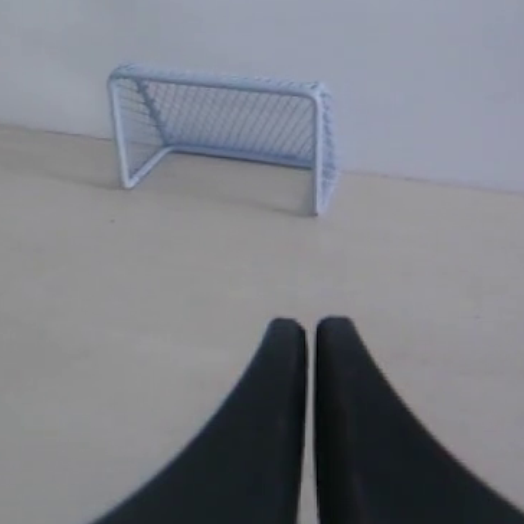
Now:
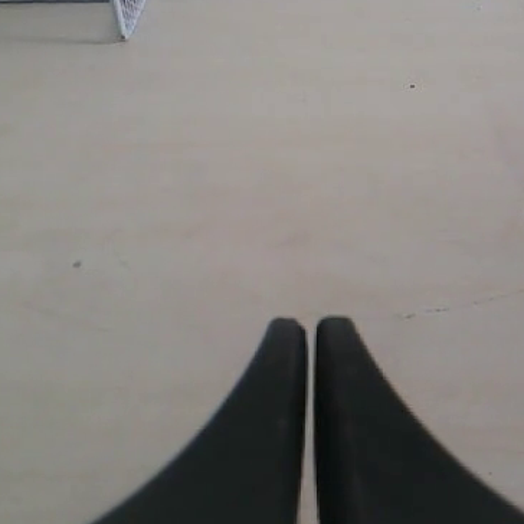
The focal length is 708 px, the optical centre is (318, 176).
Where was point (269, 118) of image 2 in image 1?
[445, 332]
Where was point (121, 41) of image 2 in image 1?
[314, 216]
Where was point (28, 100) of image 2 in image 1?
[230, 268]
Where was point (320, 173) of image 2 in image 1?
[490, 410]
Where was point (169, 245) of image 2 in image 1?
hidden
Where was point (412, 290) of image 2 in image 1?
out of view
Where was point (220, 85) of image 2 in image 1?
[401, 283]
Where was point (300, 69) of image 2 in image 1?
[478, 279]
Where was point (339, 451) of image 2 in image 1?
on the gripper
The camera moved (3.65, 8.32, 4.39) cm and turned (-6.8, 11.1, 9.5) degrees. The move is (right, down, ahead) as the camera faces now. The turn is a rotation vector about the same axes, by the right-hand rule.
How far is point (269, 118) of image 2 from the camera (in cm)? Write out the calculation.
Match in image 1: (445, 332)
Lens distortion: small
Corrected for the turn = (445, 332) rotated by (6.8, -11.1, -9.5) degrees = (322, 233)
Disparity in y = 233 − 118 = 115 px
Pixels from centre = 233 − 176 = 57 px
Depth = (focal length × move down − pixels from centre × move ahead) / disparity = (708 × 8.32 − 57 × 4.39) / 115 = (5890.56 − 250.23) / 115 = 5640.33 / 115 = 49.0 cm
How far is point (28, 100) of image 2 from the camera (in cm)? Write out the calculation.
Match in image 1: (230, 268)
Lens distortion: small
Corrected for the turn = (230, 268) rotated by (6.8, -11.1, -9.5) degrees = (98, 211)
Disparity in y = 211 − 100 = 111 px
Pixels from centre = 211 − 176 = 35 px
Depth = (focal length × move down − pixels from centre × move ahead) / disparity = (708 × 8.32 − 35 × 4.39) / 111 = (5890.56 − 153.65) / 111 = 5736.91 / 111 = 51.7 cm
